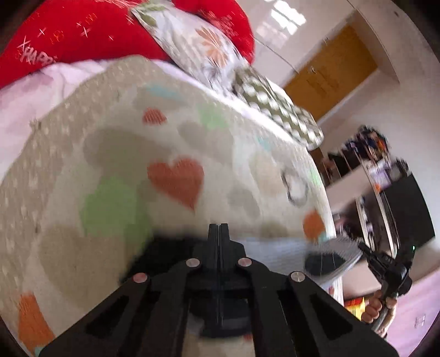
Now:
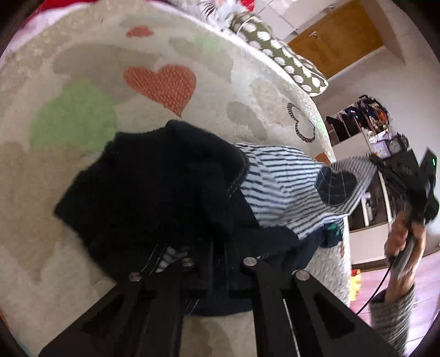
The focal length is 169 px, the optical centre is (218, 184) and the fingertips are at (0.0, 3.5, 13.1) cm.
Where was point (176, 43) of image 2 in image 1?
[185, 129]
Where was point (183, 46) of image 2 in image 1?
[191, 132]
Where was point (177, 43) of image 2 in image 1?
[186, 129]
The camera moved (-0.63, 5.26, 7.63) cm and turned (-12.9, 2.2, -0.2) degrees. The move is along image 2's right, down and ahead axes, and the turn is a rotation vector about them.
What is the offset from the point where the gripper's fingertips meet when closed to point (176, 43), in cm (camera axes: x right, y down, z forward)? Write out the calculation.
Match in image 1: (185, 129)
Lens distortion: too large to triangulate
Estimated depth ≈ 18.7 cm
Right of the camera ≈ -6.4 cm
Down from the camera ≈ -21.7 cm
From the fingertips = (right, down, depth) - fingertips = (-6.4, -21.7, 18.7) - (0.0, 3.5, 13.1) = (-6.4, -25.2, 5.6) cm
Between the fingers? no
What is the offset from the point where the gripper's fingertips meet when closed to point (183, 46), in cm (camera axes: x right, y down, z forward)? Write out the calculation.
Match in image 1: (191, 132)
Lens distortion: too large to triangulate
Estimated depth ≈ 19.3 cm
Right of the camera ≈ -5.5 cm
Down from the camera ≈ -21.4 cm
From the fingertips = (right, down, depth) - fingertips = (-5.5, -21.4, 19.3) - (0.0, 3.5, 13.1) = (-5.5, -24.9, 6.2) cm
Between the fingers? no
